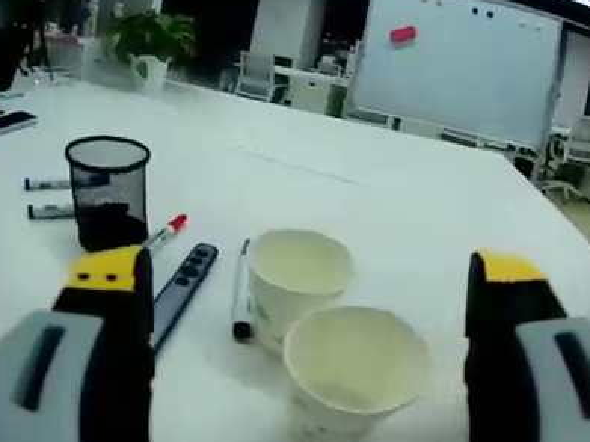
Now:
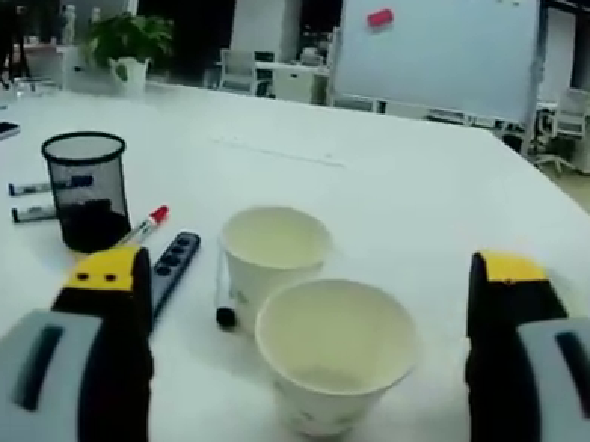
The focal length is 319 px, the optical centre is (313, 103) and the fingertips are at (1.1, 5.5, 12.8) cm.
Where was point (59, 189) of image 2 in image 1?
[78, 188]
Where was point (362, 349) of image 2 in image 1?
[376, 371]
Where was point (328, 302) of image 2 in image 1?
[348, 328]
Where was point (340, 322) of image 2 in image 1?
[359, 346]
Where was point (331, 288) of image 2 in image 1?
[352, 315]
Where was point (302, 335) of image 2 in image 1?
[322, 356]
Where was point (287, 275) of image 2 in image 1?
[311, 299]
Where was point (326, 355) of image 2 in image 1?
[344, 376]
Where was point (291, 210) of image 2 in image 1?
[318, 235]
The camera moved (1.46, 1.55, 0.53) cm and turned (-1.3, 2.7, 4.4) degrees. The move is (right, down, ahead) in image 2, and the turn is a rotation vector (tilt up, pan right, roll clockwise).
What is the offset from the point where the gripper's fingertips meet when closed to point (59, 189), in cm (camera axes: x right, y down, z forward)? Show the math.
In image 1: (78, 188)
Lens distortion: too large to triangulate
Depth by eye: about 20.7 cm
Right of the camera: about -22.4 cm
Down from the camera: about 7.6 cm
Offset = (right, down, depth) - fingertips = (-22.4, 7.6, 20.7) - (1.1, 5.5, 12.8) = (-23.5, 2.1, 7.9) cm
Would the fingertips close on that exact spot? no
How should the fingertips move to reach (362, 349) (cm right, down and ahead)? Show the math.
In image 1: (376, 371)
Lens distortion: too large to triangulate
Depth by eye: about 13.3 cm
Right of the camera: about 2.7 cm
Down from the camera: about 13.4 cm
Offset = (right, down, depth) - fingertips = (2.7, 13.4, 13.3) - (1.1, 5.5, 12.8) = (1.6, 7.9, 0.5) cm
Would the fingertips close on that exact spot? no
